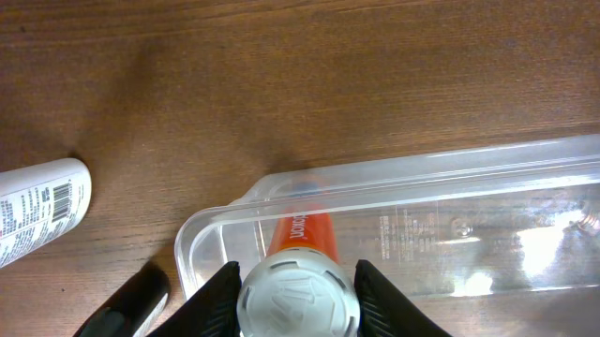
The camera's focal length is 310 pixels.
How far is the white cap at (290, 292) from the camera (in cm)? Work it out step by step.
True size: about 3.1 cm
Opposite edges: (240, 292), (354, 292)
Apparent size = 354 - 240 = 114 px
Depth = focal length * true size / apparent size = 310 * 3.1 / 114 = 8.4 cm
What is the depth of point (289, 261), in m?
0.084
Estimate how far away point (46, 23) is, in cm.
21.0
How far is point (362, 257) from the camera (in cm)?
23.1
